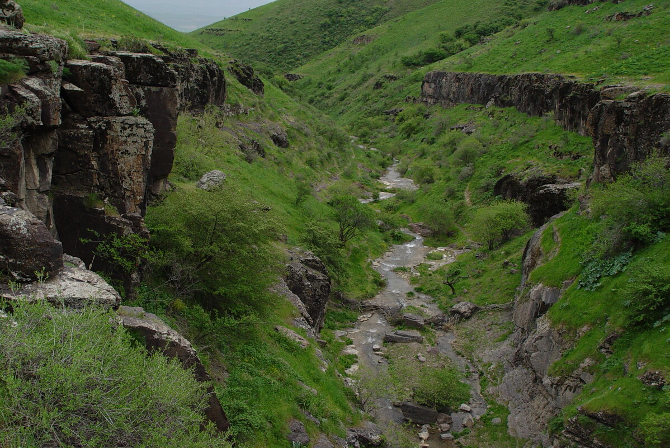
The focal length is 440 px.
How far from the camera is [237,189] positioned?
21.1 meters

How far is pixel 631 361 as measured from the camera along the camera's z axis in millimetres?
17922

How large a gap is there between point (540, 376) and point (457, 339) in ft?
31.1

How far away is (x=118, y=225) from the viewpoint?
1565 centimetres

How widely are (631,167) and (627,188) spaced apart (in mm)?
3037

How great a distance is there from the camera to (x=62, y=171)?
14992 mm

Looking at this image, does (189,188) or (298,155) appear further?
(298,155)

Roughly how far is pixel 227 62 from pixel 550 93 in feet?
154

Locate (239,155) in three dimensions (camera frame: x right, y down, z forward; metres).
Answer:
(-9.80, -7.07, 45.09)

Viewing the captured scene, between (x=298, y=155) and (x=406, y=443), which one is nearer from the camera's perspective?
(x=406, y=443)

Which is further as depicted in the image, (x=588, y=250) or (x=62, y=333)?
(x=588, y=250)

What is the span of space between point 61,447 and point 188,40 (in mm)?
63855

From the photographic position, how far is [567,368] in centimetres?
2052

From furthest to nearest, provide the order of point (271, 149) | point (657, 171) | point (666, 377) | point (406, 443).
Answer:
point (271, 149)
point (657, 171)
point (406, 443)
point (666, 377)

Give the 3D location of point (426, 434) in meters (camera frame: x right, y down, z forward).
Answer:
(4.71, 10.76, 22.45)

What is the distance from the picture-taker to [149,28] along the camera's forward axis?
51375 millimetres

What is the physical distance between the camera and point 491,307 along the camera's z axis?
32781 millimetres

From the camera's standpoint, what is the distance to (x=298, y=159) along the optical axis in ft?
192

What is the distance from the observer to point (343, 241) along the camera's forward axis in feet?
141

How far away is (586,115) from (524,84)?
20752 millimetres

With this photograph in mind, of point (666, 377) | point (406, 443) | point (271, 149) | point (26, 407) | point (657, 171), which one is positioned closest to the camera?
point (26, 407)

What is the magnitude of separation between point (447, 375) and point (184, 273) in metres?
15.4

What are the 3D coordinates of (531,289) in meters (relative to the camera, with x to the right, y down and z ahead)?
(12.09, 4.02, 26.97)
